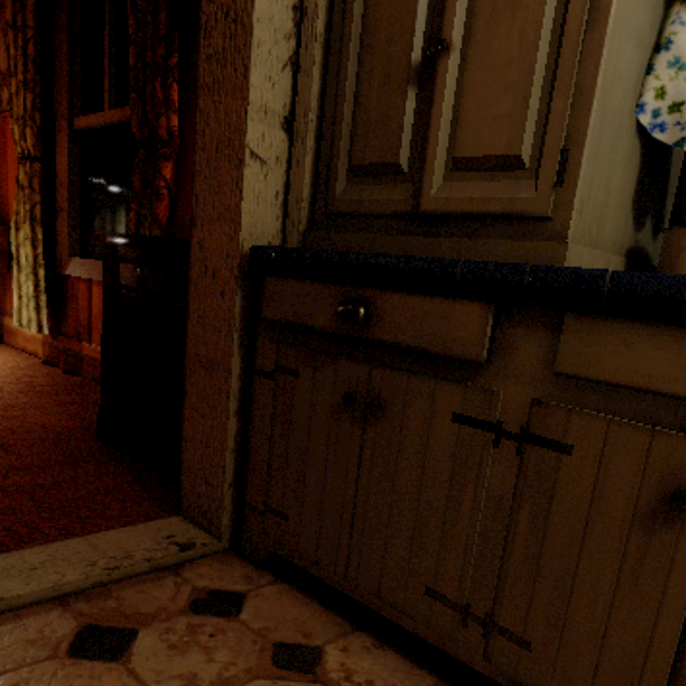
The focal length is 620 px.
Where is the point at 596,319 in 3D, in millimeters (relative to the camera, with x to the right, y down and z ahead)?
(382, -28, 950)

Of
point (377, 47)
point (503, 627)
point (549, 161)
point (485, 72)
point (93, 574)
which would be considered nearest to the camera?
point (503, 627)

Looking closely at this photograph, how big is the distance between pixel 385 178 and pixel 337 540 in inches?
32.3

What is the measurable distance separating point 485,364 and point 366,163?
622mm

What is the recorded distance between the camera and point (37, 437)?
2494 mm

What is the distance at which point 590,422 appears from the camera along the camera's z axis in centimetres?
94

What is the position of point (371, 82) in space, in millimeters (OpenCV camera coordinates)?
(64, -559, 1479)

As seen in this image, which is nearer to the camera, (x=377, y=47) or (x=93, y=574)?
(x=93, y=574)

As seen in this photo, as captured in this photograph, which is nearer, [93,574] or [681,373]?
[681,373]

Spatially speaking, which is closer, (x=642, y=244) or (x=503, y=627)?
(x=503, y=627)

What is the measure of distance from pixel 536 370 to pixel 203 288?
0.95 m

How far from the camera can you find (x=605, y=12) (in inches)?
44.5

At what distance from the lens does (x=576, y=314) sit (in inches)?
38.3

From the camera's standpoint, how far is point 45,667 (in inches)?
42.2

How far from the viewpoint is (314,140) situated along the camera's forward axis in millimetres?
1621

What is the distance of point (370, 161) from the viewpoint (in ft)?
4.86

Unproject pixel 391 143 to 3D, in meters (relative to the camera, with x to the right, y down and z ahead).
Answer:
(0.11, -0.42, 1.44)

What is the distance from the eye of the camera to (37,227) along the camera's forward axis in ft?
12.6

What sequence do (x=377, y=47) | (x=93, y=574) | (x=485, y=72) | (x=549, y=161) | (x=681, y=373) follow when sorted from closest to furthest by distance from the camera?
(x=681, y=373)
(x=549, y=161)
(x=485, y=72)
(x=93, y=574)
(x=377, y=47)

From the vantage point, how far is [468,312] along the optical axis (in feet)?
3.57

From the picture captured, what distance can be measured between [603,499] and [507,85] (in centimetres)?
78

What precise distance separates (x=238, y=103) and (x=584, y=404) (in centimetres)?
107

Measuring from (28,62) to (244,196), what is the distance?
2958 mm
